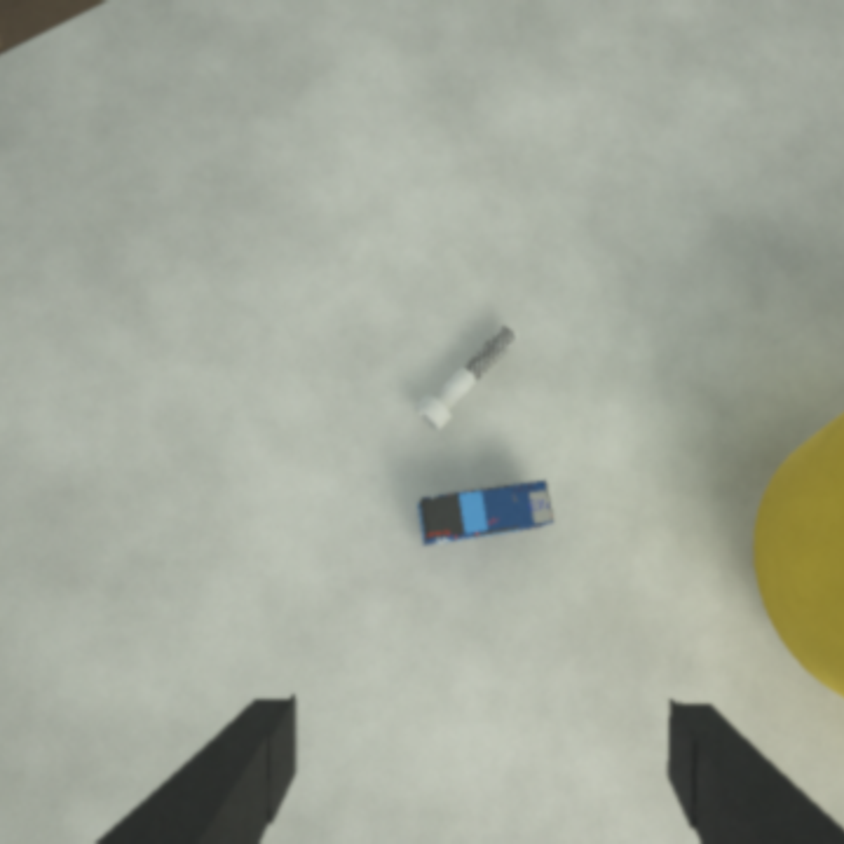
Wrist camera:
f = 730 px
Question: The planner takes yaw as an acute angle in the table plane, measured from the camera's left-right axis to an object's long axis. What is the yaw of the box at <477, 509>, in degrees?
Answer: 8

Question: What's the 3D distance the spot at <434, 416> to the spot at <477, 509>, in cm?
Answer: 4.7

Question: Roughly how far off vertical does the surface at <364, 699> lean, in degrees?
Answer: 90

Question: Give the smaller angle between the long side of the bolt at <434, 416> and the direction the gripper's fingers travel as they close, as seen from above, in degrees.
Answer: 49

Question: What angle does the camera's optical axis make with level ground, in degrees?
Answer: 76

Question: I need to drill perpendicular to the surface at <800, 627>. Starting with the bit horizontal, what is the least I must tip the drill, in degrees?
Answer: 10

